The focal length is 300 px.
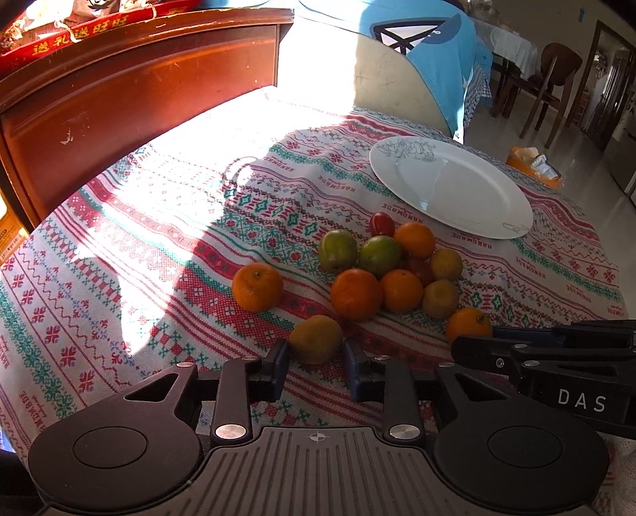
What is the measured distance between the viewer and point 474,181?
31.7cm

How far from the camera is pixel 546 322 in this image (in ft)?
0.64

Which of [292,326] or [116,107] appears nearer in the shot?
[292,326]

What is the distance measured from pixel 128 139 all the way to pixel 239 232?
20.3cm

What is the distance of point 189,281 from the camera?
190 millimetres

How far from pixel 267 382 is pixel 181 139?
12.54 inches

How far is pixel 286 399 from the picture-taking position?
0.495 feet

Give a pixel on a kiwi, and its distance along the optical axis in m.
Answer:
(315, 339), 0.156 m

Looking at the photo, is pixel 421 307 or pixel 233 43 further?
pixel 233 43

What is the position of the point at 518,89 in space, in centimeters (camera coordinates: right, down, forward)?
(158.2, -147.1, 160.9)

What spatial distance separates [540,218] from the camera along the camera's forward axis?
28.5 cm

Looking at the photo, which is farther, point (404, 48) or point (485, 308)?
point (404, 48)

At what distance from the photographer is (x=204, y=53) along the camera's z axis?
0.936 feet

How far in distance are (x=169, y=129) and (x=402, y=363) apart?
0.37 m

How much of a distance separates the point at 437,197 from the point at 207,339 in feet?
0.83

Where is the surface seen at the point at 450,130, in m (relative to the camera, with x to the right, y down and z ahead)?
(0.210, -0.229, 0.401)

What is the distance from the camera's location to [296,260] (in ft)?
0.71

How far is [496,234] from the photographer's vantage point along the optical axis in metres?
0.24
